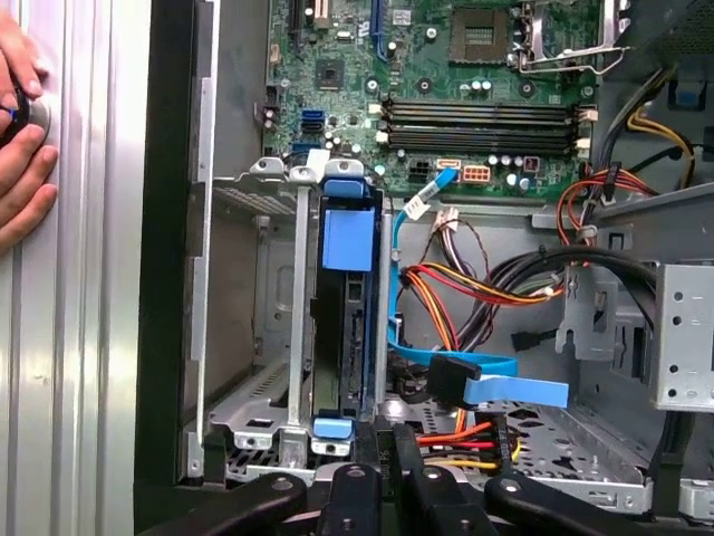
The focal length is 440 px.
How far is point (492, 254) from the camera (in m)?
0.339
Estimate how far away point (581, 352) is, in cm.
28.4
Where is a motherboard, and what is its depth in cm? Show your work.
Position in the image: (415, 88)
Edges: (266, 101), (595, 101)
Size in the image = 595 - 266 = 329 px
Actual size: about 24.3 cm
Distance = focal length * actual size / size in the image = 440 * 24.3 / 329 = 32.5 cm
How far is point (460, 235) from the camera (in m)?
0.338
